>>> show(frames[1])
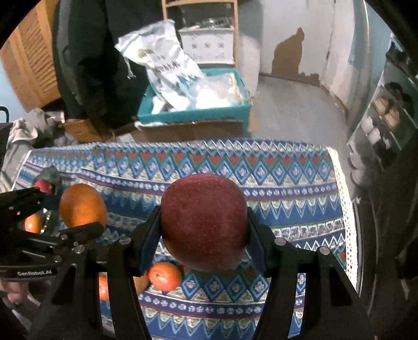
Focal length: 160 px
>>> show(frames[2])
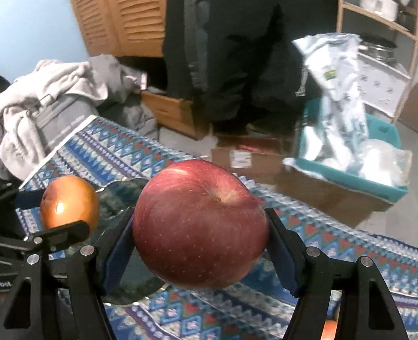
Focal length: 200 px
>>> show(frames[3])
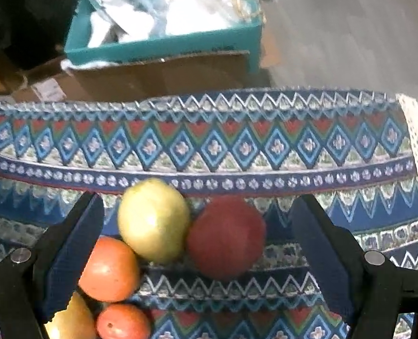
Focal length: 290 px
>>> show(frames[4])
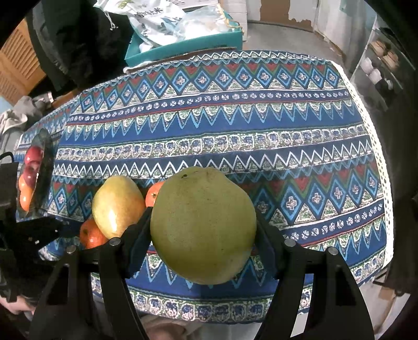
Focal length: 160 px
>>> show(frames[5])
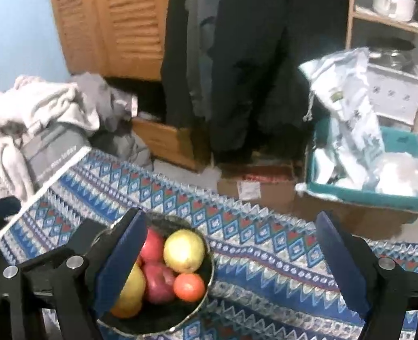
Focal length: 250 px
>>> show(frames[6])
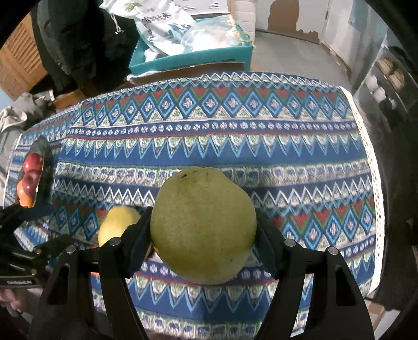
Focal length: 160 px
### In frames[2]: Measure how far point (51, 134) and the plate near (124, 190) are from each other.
14.2 in

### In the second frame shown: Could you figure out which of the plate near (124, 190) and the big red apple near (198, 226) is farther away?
The plate

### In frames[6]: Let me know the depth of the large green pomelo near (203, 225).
2.9 in

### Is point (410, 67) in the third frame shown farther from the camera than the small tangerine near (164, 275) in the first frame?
Yep

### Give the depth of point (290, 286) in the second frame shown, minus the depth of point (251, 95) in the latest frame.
-6.7 in

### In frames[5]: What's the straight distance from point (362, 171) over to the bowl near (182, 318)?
21.1 in

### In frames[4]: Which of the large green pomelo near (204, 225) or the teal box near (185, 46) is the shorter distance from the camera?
The large green pomelo

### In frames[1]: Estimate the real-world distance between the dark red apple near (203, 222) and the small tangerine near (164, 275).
6.1 in

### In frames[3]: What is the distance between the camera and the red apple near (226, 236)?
9.2 in

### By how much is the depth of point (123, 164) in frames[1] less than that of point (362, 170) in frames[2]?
3.0 in

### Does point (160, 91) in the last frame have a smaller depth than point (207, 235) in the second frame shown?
Nope

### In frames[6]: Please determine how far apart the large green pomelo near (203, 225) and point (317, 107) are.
11.1 in

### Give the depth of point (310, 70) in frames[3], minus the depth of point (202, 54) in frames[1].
11.8 in

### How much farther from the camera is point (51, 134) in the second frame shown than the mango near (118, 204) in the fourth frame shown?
13.6 in

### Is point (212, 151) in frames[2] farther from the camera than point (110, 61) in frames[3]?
Yep

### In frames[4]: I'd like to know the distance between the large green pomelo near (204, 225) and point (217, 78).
9.6 in

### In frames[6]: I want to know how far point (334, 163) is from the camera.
7.3 in

